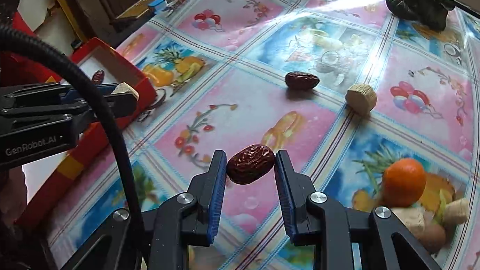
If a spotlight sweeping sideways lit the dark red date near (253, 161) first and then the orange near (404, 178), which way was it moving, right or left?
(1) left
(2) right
(2)
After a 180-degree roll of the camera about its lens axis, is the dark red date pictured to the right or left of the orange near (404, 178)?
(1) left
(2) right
(2)
